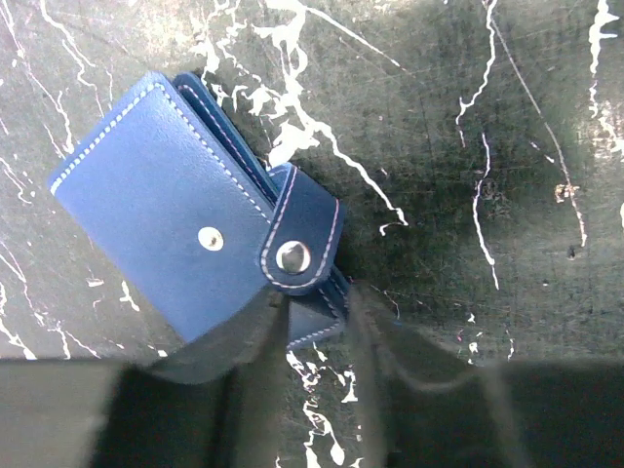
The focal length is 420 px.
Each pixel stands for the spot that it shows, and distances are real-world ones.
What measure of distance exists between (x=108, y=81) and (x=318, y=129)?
78 mm

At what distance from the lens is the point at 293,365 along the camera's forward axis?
188 mm

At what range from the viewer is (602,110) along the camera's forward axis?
0.364 feet

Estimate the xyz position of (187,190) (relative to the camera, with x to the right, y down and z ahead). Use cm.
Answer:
(-4.0, -1.4, 13.8)

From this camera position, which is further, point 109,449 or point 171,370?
point 171,370

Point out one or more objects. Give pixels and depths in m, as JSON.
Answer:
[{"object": "black marbled table", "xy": [541, 117], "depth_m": 0.116}, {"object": "card holder", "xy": [167, 210], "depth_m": 0.143}]

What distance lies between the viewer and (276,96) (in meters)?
0.136

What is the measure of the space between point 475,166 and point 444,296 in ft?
0.161

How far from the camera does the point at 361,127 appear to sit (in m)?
0.132

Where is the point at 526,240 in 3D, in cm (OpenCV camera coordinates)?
(6.9, 0.2, 13.2)

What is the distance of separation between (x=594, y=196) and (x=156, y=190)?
0.136 meters

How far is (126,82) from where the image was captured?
0.489 ft

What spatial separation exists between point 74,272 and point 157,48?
11.8 centimetres

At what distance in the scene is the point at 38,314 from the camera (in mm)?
225

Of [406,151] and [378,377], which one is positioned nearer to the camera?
[378,377]

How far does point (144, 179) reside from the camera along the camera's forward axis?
0.141 metres

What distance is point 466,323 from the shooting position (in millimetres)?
153

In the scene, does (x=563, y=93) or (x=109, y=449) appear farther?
(x=563, y=93)
